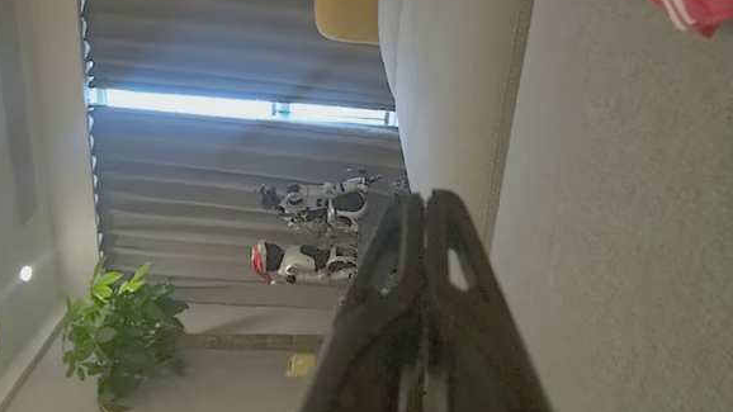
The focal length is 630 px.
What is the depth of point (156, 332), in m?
3.601
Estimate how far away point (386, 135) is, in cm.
407.1
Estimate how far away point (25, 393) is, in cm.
343.6
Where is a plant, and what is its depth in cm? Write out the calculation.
Pixel: (122, 332)
Opposite edges: (67, 371), (172, 295)
Apparent size = √((172 - 67)² + (371 - 295)²) = 130 px
Physical size ≈ 73.6 cm
Distance from the camera = focal length · physical size / apparent size = 630 · 73.6 / 130 = 356.7 cm
